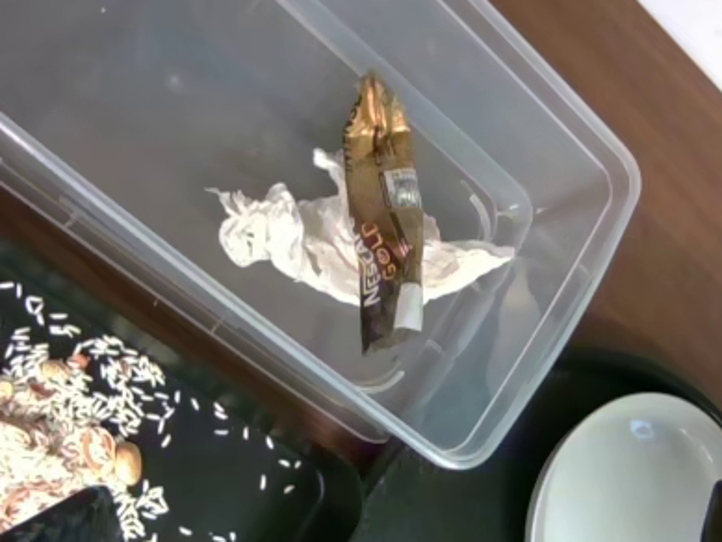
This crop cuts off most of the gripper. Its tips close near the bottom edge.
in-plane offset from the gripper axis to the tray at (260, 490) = left: 8 centimeters, then down: 15 centimeters
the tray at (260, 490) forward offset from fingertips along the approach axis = 17 centimeters
